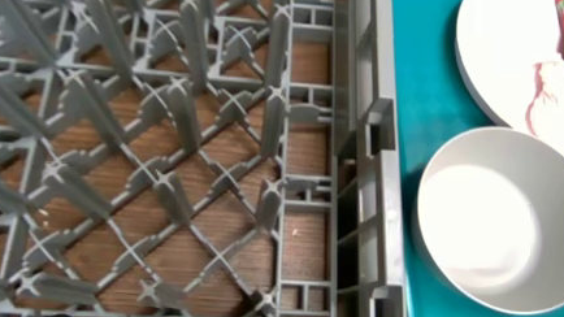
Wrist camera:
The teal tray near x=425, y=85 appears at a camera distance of 346 mm.
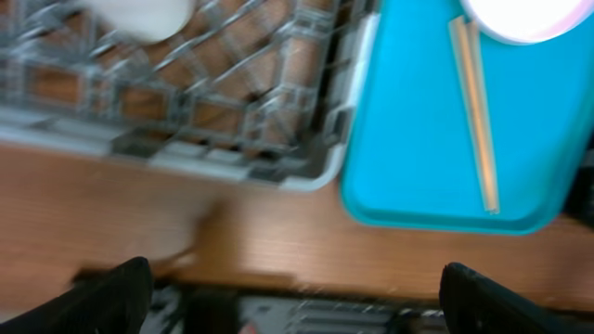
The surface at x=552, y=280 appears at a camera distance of 453 mm.
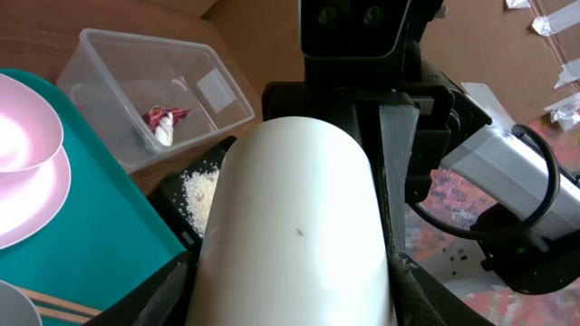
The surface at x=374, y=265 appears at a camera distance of 86 mm.
